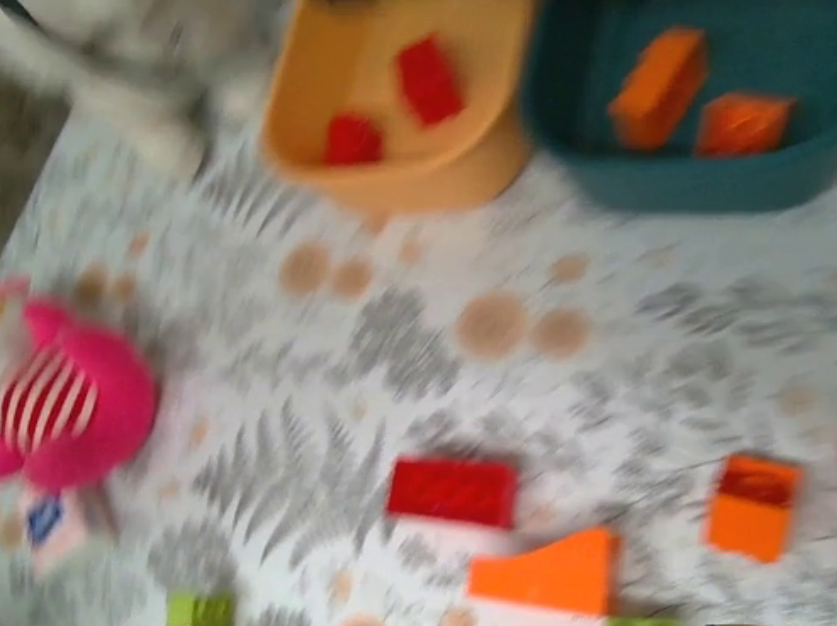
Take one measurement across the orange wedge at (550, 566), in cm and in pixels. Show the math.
Real size ≈ 6.2 cm
Endpoints: (475, 557), (610, 574)
Apparent size = √((610 - 475)² + (574 - 557)²) = 136 px
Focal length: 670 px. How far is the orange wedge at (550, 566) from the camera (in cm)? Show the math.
Distance = focal length · real size / apparent size = 670 · 6.2 / 136 = 30.5 cm
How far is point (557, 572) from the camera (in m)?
0.293
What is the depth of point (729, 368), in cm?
31.8
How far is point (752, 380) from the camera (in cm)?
31.2
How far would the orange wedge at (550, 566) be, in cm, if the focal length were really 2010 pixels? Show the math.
Distance = focal length · real size / apparent size = 2010 · 6.2 / 136 = 91.6 cm
